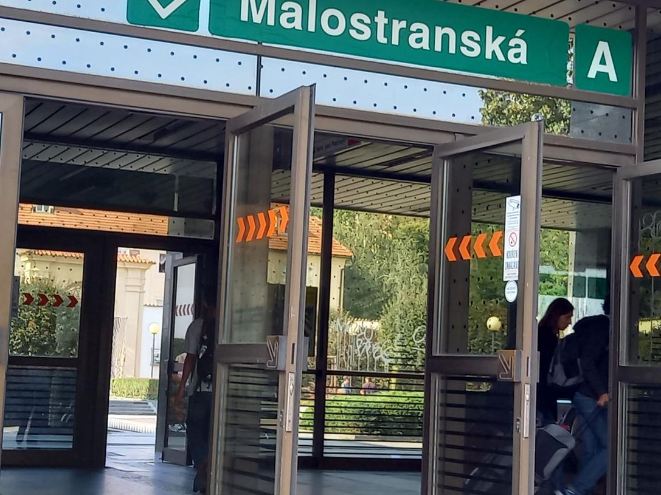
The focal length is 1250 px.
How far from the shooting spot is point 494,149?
638 cm

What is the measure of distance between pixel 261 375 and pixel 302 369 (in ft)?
1.34

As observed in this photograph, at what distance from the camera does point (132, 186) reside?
443 inches

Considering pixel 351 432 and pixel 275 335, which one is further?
pixel 351 432

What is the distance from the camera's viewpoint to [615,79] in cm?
741

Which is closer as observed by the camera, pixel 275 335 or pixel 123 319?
pixel 275 335

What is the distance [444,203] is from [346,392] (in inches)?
266

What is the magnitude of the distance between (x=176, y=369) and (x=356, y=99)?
6540 millimetres

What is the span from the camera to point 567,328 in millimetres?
10775

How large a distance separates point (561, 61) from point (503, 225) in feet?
4.90

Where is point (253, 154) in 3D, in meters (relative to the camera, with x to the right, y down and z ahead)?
(-0.38, -0.46, 6.16)

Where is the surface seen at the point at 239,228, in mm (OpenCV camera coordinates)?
(-452, -94, 6251)

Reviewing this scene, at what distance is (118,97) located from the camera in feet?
20.2

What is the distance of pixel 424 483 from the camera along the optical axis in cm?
676

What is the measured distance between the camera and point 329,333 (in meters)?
13.2

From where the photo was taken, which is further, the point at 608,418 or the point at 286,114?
the point at 608,418

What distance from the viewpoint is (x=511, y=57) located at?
7143mm

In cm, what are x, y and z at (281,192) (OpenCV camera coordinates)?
(-23, -26, 579)

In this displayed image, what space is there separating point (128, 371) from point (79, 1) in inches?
1750

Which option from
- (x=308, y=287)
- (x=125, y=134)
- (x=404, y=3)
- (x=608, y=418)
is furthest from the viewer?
(x=308, y=287)

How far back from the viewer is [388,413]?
13547mm

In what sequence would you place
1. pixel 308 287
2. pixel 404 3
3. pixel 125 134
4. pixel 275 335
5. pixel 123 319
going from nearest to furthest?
pixel 275 335
pixel 404 3
pixel 125 134
pixel 308 287
pixel 123 319

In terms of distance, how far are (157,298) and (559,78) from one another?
44410 millimetres
